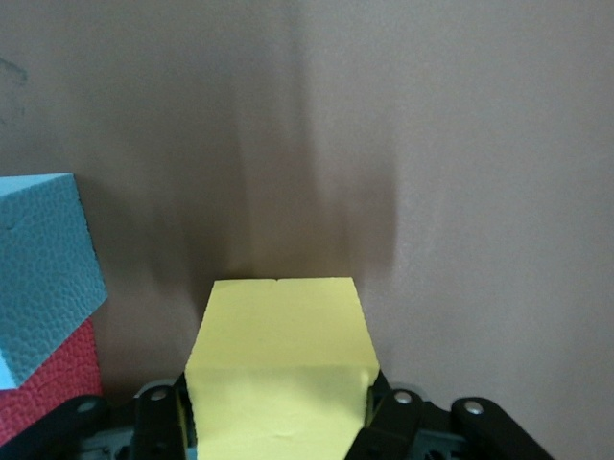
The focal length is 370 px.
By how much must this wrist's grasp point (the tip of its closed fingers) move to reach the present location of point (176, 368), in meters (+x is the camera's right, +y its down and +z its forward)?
(-0.057, 0.006, 0.023)

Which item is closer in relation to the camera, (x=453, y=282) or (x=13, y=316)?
(x=13, y=316)

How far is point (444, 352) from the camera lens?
184 millimetres

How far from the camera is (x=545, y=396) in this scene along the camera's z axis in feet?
0.637

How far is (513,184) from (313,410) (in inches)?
4.75

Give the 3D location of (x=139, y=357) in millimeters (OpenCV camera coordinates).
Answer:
(-85, 62, 185)

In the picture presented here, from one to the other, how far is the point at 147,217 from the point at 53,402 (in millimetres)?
85

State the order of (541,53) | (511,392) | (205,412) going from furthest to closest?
(511,392), (541,53), (205,412)

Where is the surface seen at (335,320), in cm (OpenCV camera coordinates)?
(0.9, 3.1, 13.3)

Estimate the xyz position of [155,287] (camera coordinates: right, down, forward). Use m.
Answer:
(-0.071, 0.024, 0.171)

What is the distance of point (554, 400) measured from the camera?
0.195m

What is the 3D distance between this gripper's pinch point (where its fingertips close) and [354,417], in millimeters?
53

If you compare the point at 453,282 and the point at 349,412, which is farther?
the point at 453,282

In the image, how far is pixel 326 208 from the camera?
15.8 cm

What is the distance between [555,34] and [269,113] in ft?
0.362

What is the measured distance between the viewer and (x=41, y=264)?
0.133 meters

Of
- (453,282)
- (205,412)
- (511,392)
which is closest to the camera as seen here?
(205,412)

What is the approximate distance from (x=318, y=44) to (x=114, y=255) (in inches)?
4.89

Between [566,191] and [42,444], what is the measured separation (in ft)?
0.654

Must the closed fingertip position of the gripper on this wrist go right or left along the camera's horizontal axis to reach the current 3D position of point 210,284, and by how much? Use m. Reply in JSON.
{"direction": "left", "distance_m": 0.035}

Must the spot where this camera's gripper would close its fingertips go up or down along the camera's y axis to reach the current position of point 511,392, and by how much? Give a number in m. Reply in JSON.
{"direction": "down", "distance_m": 0.021}

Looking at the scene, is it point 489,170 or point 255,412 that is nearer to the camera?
point 255,412

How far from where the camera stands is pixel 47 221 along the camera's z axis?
13.7 centimetres

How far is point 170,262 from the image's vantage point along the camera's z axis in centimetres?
16.7

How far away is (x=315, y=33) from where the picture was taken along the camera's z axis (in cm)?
13.6

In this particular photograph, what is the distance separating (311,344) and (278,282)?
4.7cm

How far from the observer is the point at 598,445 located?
20.6 centimetres
